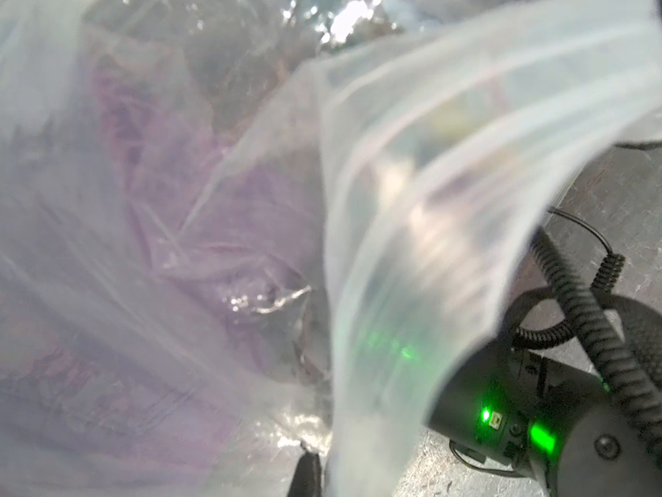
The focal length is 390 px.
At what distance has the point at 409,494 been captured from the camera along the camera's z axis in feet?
0.889

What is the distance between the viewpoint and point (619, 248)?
35.4 cm

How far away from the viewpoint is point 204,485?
24.5cm

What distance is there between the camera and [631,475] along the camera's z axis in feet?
0.364

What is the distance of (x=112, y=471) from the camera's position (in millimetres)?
234

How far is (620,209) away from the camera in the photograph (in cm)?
36.4

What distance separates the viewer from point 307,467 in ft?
0.279
